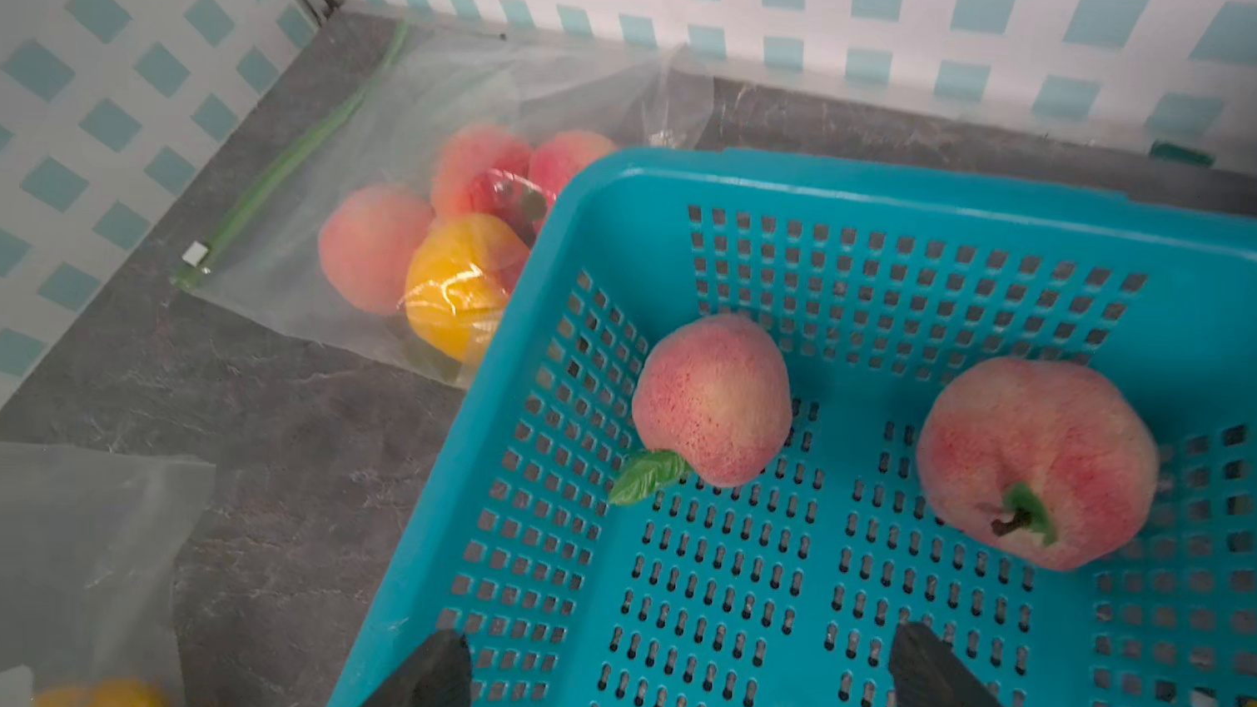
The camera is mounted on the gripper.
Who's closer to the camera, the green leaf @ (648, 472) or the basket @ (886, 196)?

the basket

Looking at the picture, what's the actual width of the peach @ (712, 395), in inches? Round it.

3 in

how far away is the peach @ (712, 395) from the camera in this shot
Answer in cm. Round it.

22 cm

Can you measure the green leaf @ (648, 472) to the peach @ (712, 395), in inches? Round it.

2 in

